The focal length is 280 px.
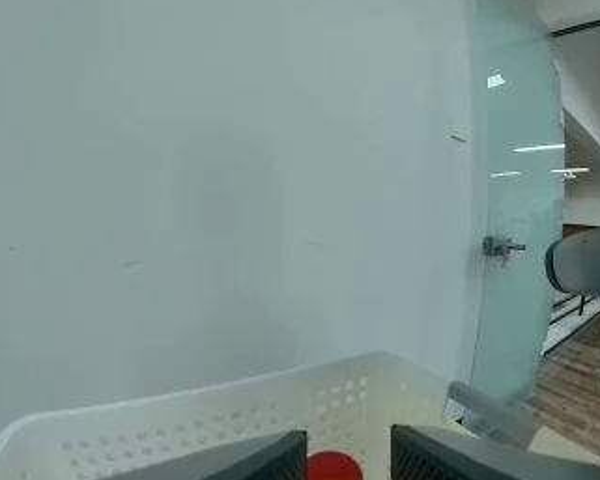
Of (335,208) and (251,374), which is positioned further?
(335,208)

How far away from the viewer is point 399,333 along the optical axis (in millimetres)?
902

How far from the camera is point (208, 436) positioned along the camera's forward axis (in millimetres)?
208

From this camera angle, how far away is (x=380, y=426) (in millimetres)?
245

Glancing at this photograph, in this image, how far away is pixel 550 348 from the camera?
5.966 ft

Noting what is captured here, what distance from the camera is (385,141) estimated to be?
84.8 centimetres

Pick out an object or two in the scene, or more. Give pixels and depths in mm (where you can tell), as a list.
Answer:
- glass door (514, 204)
- basket (128, 423): 186 mm
- white wall (128, 148): 595 mm

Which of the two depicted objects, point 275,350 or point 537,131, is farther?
point 537,131

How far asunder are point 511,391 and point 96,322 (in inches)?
75.35

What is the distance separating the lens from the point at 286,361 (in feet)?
2.443

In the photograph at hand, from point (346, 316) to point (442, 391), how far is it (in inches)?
24.84

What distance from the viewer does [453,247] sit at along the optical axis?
3.242ft

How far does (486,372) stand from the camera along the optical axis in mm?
1061

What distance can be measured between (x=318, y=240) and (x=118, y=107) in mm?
578

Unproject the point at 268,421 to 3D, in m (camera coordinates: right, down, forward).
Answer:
(-0.034, 0.162, 0.225)

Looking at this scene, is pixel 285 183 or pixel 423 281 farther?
pixel 423 281

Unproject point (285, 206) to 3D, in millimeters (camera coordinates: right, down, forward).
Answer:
(-39, -86, 738)

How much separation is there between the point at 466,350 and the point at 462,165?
797mm
